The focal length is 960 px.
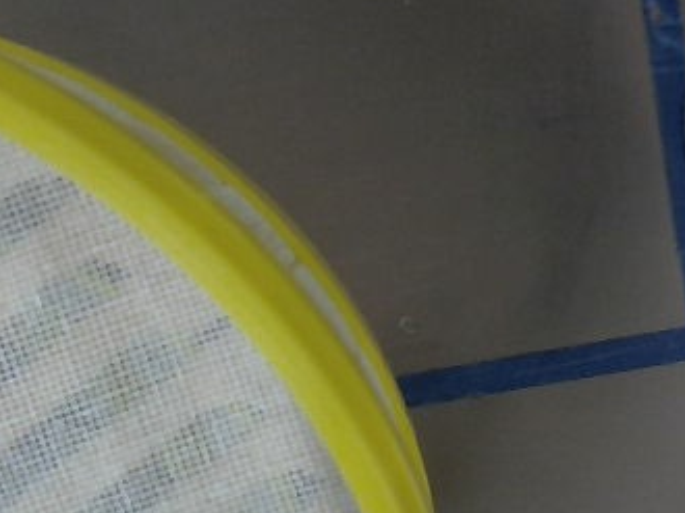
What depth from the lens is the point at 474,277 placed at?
27.4 centimetres

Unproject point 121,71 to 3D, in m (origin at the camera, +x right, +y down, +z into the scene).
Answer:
(-0.061, -0.051, 0.273)

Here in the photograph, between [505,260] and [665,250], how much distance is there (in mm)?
45

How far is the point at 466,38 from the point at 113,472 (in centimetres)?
16.1

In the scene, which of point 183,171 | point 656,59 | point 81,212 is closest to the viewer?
point 183,171

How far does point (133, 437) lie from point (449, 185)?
0.14 meters

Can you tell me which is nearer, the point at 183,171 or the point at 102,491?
the point at 183,171

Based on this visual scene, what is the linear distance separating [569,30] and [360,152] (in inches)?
2.62

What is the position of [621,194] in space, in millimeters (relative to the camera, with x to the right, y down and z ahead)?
(79, -17, 271)

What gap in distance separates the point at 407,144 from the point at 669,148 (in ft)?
0.24

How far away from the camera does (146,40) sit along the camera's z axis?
272mm

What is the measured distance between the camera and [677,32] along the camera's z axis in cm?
26.7

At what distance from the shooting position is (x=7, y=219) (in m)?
0.15

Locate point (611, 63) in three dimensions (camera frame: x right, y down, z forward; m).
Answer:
(0.074, -0.053, 0.268)

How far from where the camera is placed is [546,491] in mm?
278

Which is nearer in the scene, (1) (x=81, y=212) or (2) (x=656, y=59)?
(1) (x=81, y=212)

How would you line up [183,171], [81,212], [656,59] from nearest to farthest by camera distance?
[183,171]
[81,212]
[656,59]

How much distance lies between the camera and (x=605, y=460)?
0.28m

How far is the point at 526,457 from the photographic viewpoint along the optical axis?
27.7 centimetres

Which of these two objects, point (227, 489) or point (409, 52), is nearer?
point (227, 489)

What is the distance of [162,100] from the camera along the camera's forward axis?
0.27m

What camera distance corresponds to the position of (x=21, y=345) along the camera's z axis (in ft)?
0.53

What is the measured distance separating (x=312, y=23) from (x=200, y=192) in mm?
157
